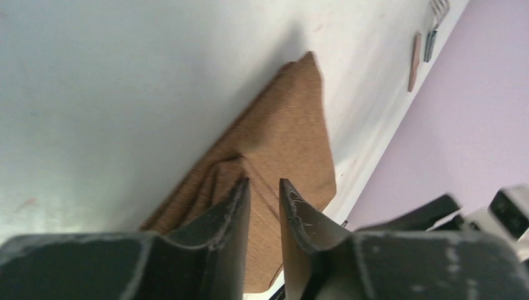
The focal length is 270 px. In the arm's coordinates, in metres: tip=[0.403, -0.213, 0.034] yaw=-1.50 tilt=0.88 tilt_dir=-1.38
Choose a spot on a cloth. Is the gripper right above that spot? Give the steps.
Cloth: at (271, 148)
Going straight down, the gripper lands at: (244, 170)
Error right in the picture ~ 0.022 m
Error up in the picture ~ 0.003 m
Picture right, in the arm's axes = (cos(yaw), sin(yaw)) = (cos(-1.50), sin(-1.50)) = (0.071, -0.997)
Picture up, in the arm's axes = (-sin(yaw), cos(yaw)) = (0.997, 0.071)
Move = error right * picture right + error up * picture up = 0.022 * (0.071, -0.997) + 0.003 * (0.997, 0.071) = (0.005, -0.022) m
Target = tip + move = (0.403, -0.213) + (0.005, -0.022) = (0.408, -0.235) m
Distance to move = sqrt(0.005**2 + (-0.022)**2) = 0.023 m
Lined up (within 0.02 m)? 0.023 >= 0.02, so no
